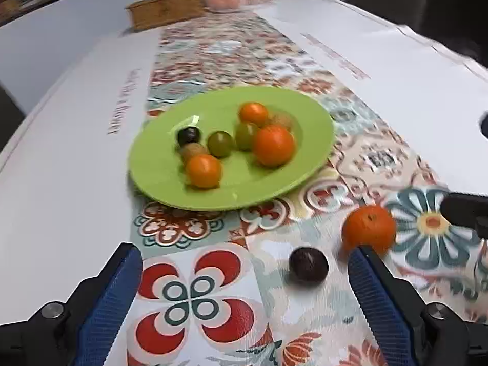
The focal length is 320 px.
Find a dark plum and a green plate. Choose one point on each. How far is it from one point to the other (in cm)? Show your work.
Dark plum: pixel (307, 264), depth ≈ 19.4 cm
Green plate: pixel (156, 174), depth ≈ 30.3 cm
Difference in the image plane ≈ 13.9 cm
Depth difference = 30.3 - 19.4 = 10.9 cm
Straight-line distance = √(difference in the image plane² + depth difference²) = √(13.9² + 10.9²) = 17.7 cm
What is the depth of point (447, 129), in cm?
31.6
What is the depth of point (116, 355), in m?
0.175
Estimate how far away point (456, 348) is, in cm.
5.5
